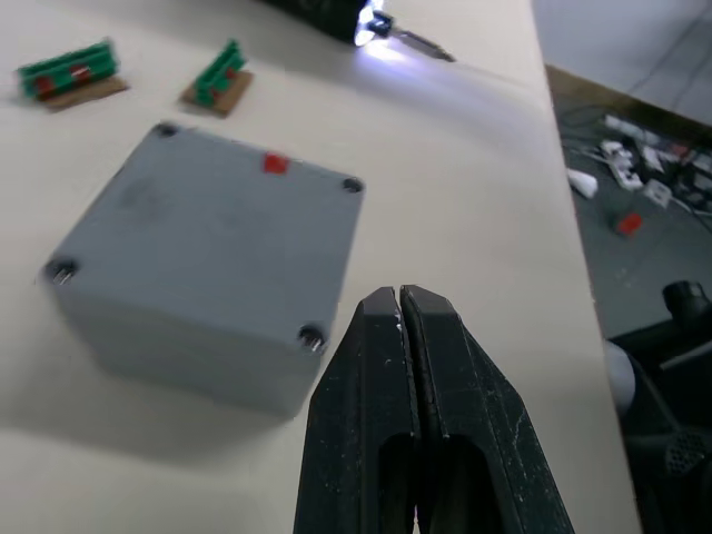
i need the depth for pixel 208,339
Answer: 4.4 in
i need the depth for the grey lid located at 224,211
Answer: 5.0 in
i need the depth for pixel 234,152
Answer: 5.6 in
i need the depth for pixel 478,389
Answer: 2.5 in
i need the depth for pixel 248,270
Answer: 4.6 in
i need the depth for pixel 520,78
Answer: 13.0 in
